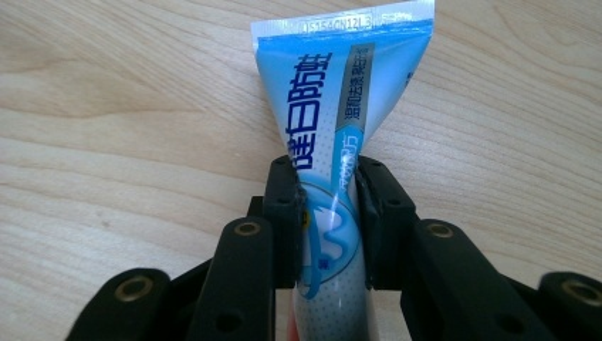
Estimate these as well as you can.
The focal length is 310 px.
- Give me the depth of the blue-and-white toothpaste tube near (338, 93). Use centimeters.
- About 8.5 cm
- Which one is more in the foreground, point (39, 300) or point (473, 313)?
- Point (473, 313)
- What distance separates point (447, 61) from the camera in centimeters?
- About 13.2 cm
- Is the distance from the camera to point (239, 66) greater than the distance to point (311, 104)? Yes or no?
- Yes
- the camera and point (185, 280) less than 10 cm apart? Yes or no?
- Yes
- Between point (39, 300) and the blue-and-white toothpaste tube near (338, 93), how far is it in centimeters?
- About 13.0 cm
